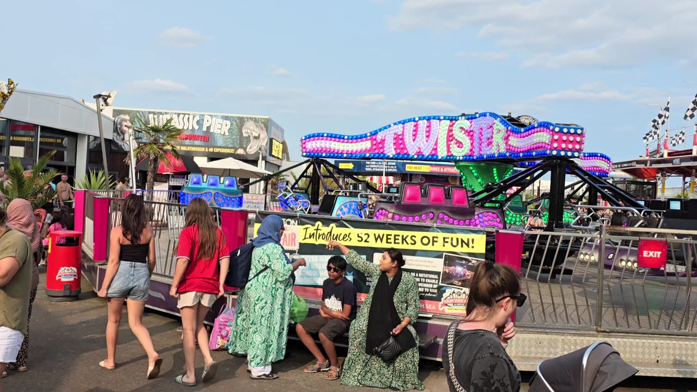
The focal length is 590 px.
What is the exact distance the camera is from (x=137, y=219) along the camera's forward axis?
5.55 metres

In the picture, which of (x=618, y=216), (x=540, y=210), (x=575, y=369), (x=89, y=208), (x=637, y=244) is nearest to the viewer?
(x=575, y=369)

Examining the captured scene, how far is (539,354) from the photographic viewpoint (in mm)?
5863

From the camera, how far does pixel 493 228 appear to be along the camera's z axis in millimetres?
6078

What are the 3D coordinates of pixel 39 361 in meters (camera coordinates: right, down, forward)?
(-3.07, 1.65, 5.89)

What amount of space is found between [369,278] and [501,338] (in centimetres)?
399

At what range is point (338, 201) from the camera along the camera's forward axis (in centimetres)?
1692

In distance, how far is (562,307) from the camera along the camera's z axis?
7.63 meters

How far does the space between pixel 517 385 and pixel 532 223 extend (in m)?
12.4

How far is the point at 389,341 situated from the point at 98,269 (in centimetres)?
513

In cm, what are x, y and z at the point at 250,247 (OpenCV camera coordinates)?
(-98, 52, 591)

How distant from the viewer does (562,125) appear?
1184 centimetres

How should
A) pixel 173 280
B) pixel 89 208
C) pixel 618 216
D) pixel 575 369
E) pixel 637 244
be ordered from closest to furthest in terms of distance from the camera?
pixel 575 369, pixel 173 280, pixel 637 244, pixel 89 208, pixel 618 216

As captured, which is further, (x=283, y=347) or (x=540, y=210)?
(x=540, y=210)

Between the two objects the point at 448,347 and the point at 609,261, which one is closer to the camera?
the point at 448,347

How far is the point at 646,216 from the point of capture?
1258cm

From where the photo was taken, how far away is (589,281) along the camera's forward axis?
275 inches

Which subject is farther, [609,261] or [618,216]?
[618,216]

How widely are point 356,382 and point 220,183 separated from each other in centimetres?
1496

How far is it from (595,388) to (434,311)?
414 cm

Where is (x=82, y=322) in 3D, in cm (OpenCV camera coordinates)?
(-338, 160, 753)

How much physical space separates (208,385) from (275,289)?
1059mm

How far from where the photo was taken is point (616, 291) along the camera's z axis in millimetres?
6914
